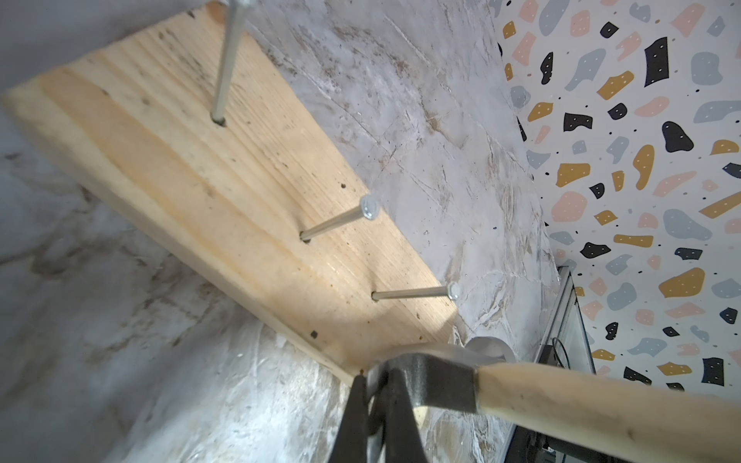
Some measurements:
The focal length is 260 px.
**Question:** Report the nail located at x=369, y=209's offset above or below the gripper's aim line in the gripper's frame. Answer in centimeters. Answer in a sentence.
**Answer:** The gripper should go 6 cm up.

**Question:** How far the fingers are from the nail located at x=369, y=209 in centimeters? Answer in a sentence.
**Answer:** The gap is 6 cm.

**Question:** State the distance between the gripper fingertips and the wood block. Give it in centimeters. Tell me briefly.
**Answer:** 8 cm.

